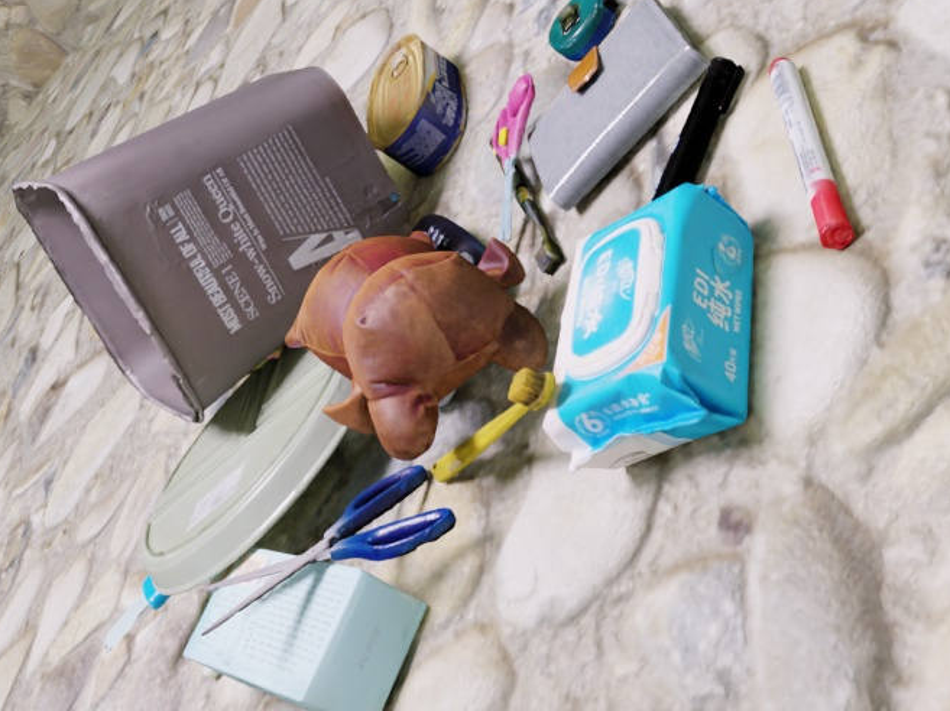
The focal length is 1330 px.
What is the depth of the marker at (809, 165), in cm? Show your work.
Edges: (777, 58), (842, 250)
Real size parallel to the image plane ≈ 10.3 cm
Size in the image = √((842 - 777)² + (250 - 58)²) = 203 px
Distance from the camera = focal length · real size / size in the image = 1330 · 10.3 / 203 = 67.5 cm
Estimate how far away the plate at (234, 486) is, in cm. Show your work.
Edges: (332, 369), (151, 582)
Real size parallel to the image plane ≈ 19.4 cm
Size in the image = √((332 - 151)² + (582 - 369)²) = 280 px
Distance from the camera = focal length · real size / size in the image = 1330 · 19.4 / 280 = 92.1 cm
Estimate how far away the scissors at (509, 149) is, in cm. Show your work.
Edges: (523, 74), (498, 239)
Real size parallel to the image plane ≈ 11.1 cm
Size in the image = √((523 - 498)² + (239 - 74)²) = 167 px
Distance from the camera = focal length · real size / size in the image = 1330 · 11.1 / 167 = 88.4 cm
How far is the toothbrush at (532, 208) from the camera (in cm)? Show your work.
Edges: (501, 159), (551, 275)
Real size parallel to the image plane ≈ 8.5 cm
Size in the image = √((551 - 501)² + (275 - 159)²) = 126 px
Distance from the camera = focal length · real size / size in the image = 1330 · 8.5 / 126 = 89.7 cm
